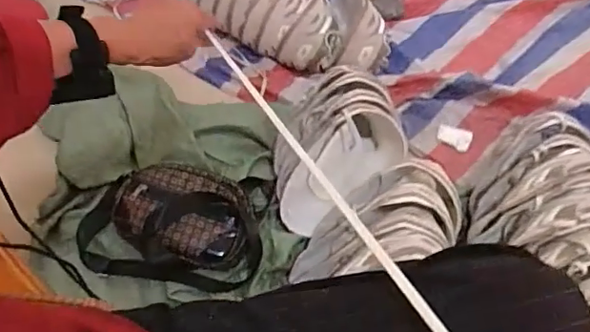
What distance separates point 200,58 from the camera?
4.148 feet

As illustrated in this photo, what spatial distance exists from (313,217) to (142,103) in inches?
17.76

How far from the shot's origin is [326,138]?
93.1 centimetres

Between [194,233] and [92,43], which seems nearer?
[92,43]

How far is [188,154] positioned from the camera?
40.82 inches

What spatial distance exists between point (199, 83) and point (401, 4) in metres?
0.565

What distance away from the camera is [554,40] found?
1.338 meters

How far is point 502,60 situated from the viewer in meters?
1.241

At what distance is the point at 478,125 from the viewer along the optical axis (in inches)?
43.91

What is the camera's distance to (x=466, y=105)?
1.127 m

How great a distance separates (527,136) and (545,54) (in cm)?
44.6

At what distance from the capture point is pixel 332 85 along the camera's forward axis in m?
1.004

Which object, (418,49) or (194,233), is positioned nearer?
(194,233)

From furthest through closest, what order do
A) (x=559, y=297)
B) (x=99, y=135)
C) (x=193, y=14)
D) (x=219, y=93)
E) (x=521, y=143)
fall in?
(x=219, y=93) > (x=99, y=135) > (x=521, y=143) > (x=193, y=14) > (x=559, y=297)

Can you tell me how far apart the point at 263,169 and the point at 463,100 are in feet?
1.527

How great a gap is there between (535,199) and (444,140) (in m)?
0.289

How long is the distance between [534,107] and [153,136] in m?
0.782

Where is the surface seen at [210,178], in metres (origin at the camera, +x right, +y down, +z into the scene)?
(-0.145, 0.022, 0.912)

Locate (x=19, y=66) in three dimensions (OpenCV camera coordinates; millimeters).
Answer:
(-249, -90, 483)

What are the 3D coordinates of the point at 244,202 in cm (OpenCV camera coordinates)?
(-8.5, 6.2, 89.6)

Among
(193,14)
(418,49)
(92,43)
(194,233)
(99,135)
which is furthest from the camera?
(418,49)

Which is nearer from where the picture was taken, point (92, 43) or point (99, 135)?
point (92, 43)

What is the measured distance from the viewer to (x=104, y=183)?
3.262ft
